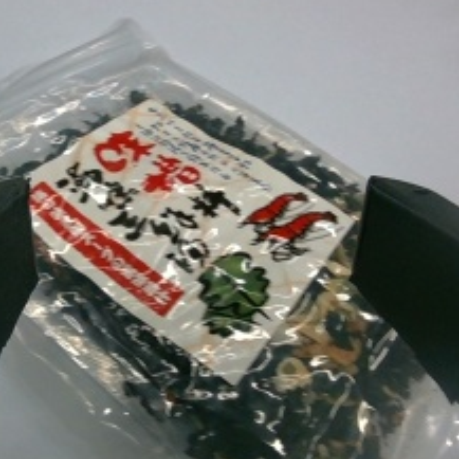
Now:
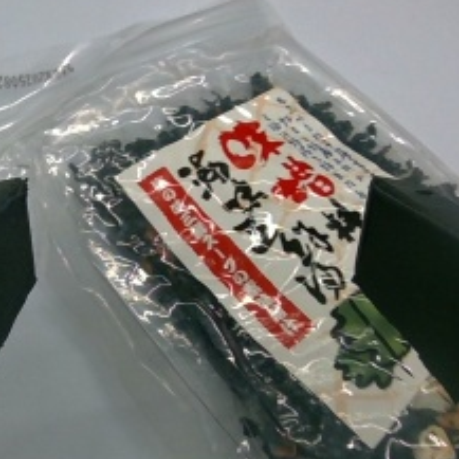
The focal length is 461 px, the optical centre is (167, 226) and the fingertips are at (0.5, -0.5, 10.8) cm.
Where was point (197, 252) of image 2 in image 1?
[77, 249]
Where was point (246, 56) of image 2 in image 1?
[121, 78]
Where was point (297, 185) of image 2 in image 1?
[165, 177]
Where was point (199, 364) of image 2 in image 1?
[87, 345]
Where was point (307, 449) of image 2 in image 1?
[180, 397]
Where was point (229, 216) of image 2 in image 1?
[104, 214]
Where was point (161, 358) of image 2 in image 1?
[51, 345]
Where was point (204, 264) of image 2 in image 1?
[83, 257]
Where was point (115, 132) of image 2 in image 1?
[0, 159]
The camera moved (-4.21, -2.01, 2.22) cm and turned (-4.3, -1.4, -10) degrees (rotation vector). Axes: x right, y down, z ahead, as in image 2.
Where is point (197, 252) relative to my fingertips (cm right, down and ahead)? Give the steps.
Match in image 1: (77, 249)
Lens distortion: small
Without the rotation = (77, 249) rotated by (4.3, 1.4, 10) degrees = (89, 200)
Parallax in x = 89 − 197 = -108 px
Pixels from centre = 89 − 167 = -78 px
Depth = (focal length × move right − pixels from centre × move ahead) / parallax = (461 × (-4.21) − (-78) × 2.22) / (-108) = (-1940.81 − (-173.16)) / (-108) = -1767.65 / (-108) = 16.4 cm
Right of the camera = (x − centre x) × depth / focal length = (197 − 167) × 16.4 / 461 = 1.1 cm
Down from the camera = (y − centre y) × depth / focal length = (252 − 226) × 16.4 / 461 = 0.9 cm
From the fingertips = (right, down, depth) − fingertips = (1.1, 0.9, 16.4) − (0.5, -0.5, 10.8) = (0.6, 1.4, 5.6) cm
Would closing now pinch that exact spot? no
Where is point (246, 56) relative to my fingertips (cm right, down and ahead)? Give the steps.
Match in image 1: (121, 78)
Lens distortion: small
Without the rotation = (121, 78) rotated by (4.3, 1.4, 10) degrees = (161, 34)
Parallax in x = 161 − 246 = -85 px
Pixels from centre = 161 − 167 = -6 px
Depth = (focal length × move right − pixels from centre × move ahead) / parallax = (461 × (-4.21) − (-6) × 2.22) / (-85) = (-1940.81 − (-13.32)) / (-85) = -1927.49 / (-85) = 22.7 cm
Right of the camera = (x − centre x) × depth / focal length = (246 − 167) × 22.7 / 461 = 3.9 cm
Down from the camera = (y − centre y) × depth / focal length = (56 − 226) × 22.7 / 461 = -8.4 cm
From the fingertips = (right, down, depth) − fingertips = (3.9, -8.4, 22.7) − (0.5, -0.5, 10.8) = (3.4, -7.9, 11.9) cm
Would closing now pinch that exact spot? no
